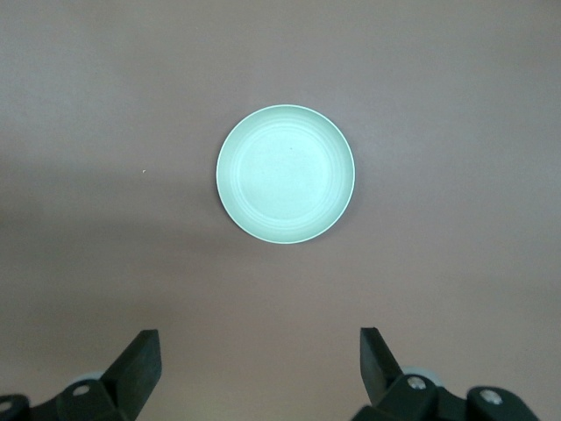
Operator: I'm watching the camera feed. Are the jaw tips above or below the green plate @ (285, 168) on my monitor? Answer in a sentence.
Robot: The jaw tips appear below the green plate @ (285, 168) in the image.
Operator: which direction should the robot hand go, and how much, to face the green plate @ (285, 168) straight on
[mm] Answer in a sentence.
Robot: 19 mm to the right and 84 mm up should do it.
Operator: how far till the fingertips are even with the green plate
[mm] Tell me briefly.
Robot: Approximately 416 mm.
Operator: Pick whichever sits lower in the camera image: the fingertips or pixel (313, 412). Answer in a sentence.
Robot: Pixel (313, 412) is lower in the camera image.
